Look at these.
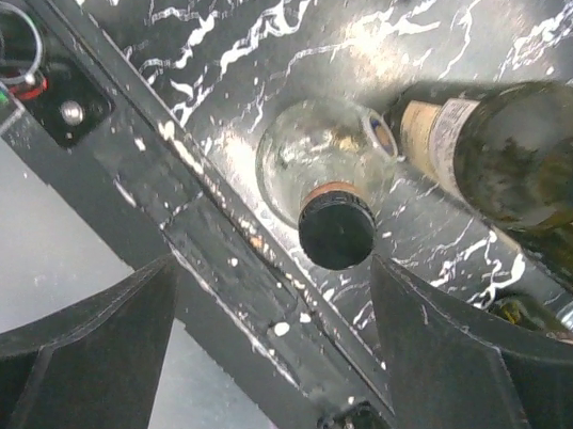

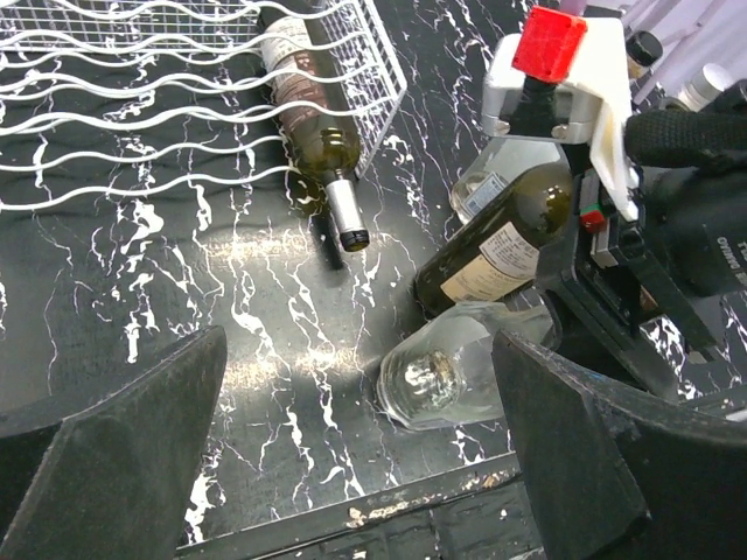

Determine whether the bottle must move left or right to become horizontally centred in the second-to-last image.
Left
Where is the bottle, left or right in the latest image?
Right
